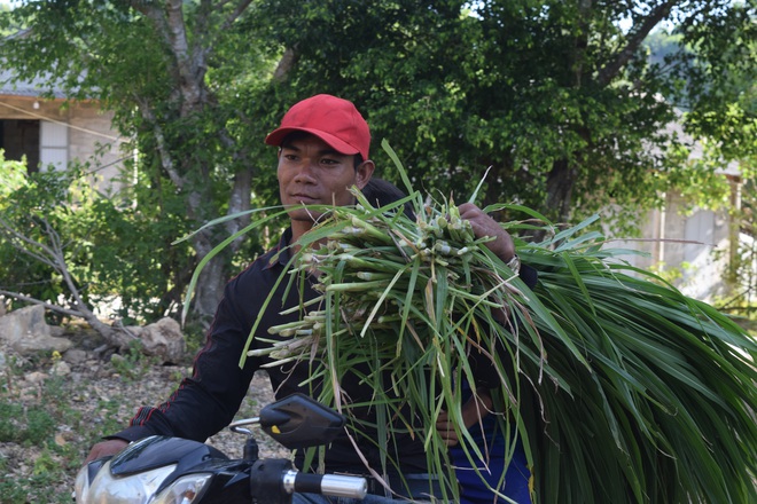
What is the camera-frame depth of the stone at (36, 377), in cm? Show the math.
Edges: (25, 379), (48, 374)
Real size parallel to the image plane ≈ 17.1 cm
Size in the image = √((48 − 25)² + (379 − 374)²) = 24 px
Focal length ≈ 1020 px
Distance from the camera = focal length × real size ÷ size in the image = 1020 × 17.1 ÷ 24 = 726.8 cm
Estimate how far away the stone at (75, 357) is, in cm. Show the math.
Edges: (64, 353), (87, 359)
Real size parallel to the image plane ≈ 19.9 cm
Size in the image = √((87 − 64)² + (359 − 353)²) = 24 px
Distance from the camera = focal length × real size ÷ size in the image = 1020 × 19.9 ÷ 24 = 845.8 cm
